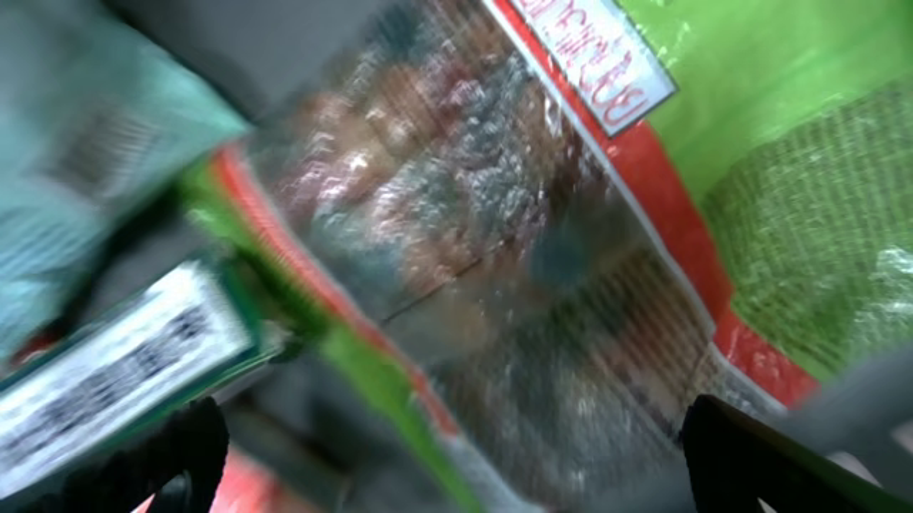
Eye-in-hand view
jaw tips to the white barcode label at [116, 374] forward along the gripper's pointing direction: 1.0 inches.
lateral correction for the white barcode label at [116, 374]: Left by 3.5 inches.
